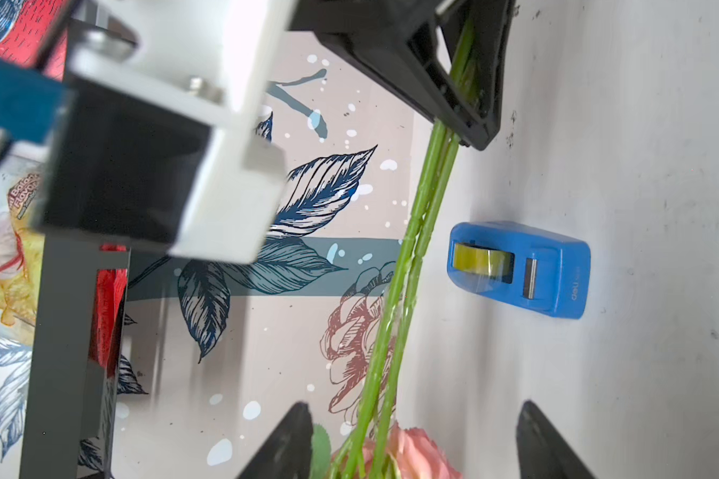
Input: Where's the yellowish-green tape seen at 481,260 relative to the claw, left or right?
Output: In this image, the yellowish-green tape seen at 481,260 sits on the gripper's right.
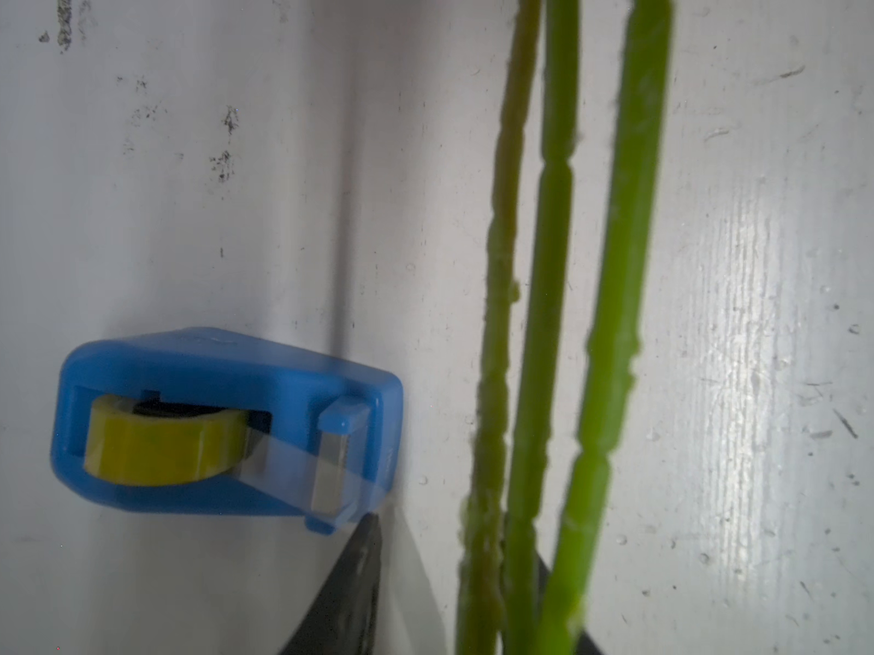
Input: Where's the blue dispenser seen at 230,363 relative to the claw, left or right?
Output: In this image, the blue dispenser seen at 230,363 sits on the gripper's left.
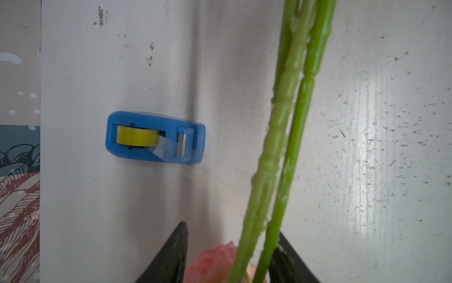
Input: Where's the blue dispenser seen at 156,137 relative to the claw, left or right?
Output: In this image, the blue dispenser seen at 156,137 sits on the gripper's left.
